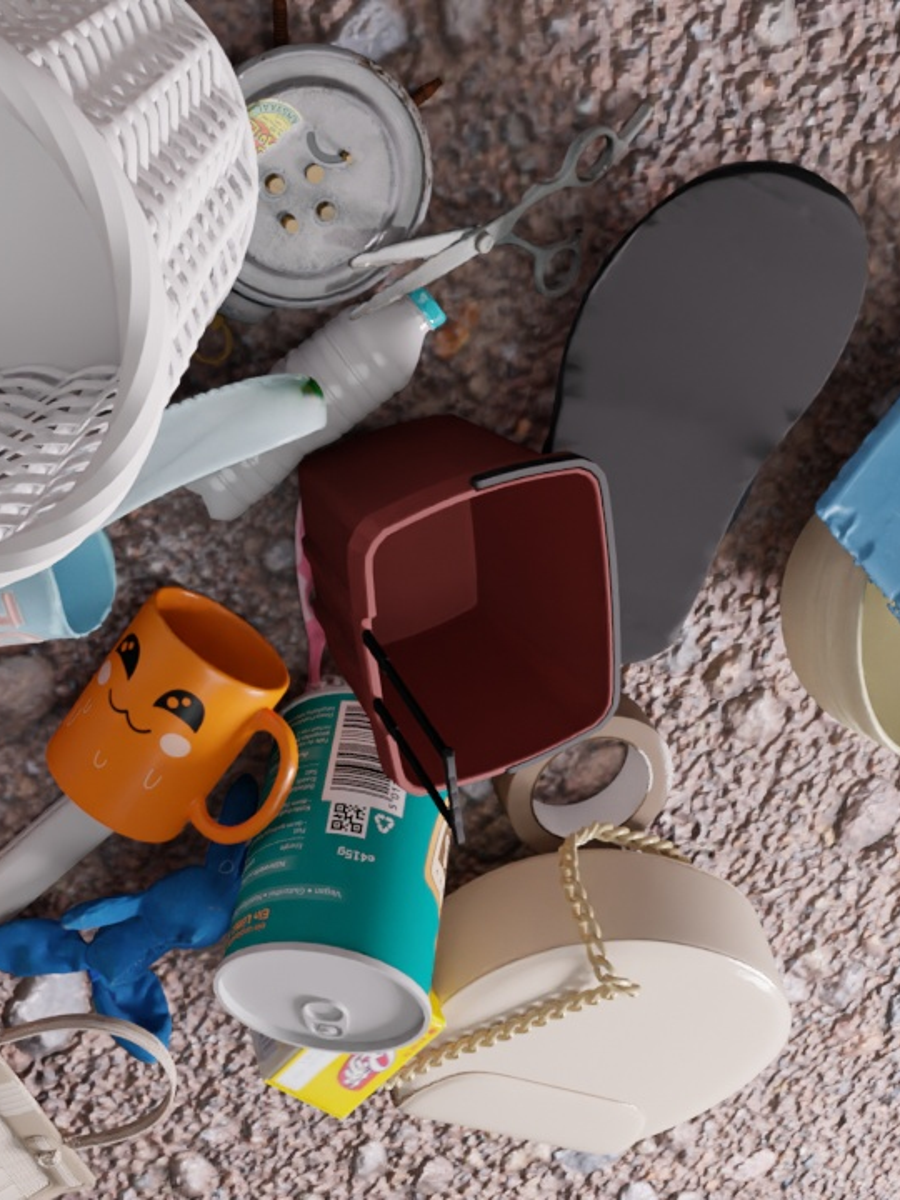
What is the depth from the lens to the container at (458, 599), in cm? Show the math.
Edges: (456, 418), (456, 834)
Actual span parallel to the image plane ≈ 17.9 cm
Span in pixels = 834 − 418 = 416 px
Focal length ≈ 1530 px
Distance = focal length × actual span ÷ span in pixels = 1530 × 17.9 ÷ 416 = 65.8 cm
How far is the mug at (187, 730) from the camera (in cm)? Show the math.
Edges: (251, 625), (111, 831)
Actual span parallel to the image plane ≈ 11.8 cm
Span in pixels = √((251 − 111)² + (831 − 625)²) = 249 px
Distance = focal length × actual span ÷ span in pixels = 1530 × 11.8 ÷ 249 = 72.5 cm
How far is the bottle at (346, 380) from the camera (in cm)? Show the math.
Edges: (191, 491), (436, 301)
Actual span parallel to the image plane ≈ 13.8 cm
Span in pixels = √((436 − 191)² + (491 − 301)²) = 310 px
Distance = focal length × actual span ÷ span in pixels = 1530 × 13.8 ÷ 310 = 68.1 cm
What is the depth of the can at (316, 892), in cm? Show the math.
Edges: (352, 693), (264, 1036)
Actual span parallel to the image plane ≈ 17.0 cm
Span in pixels = √((352 − 264)² + (1036 − 693)²) = 354 px
Distance = focal length × actual span ÷ span in pixels = 1530 × 17.0 ÷ 354 = 73.5 cm
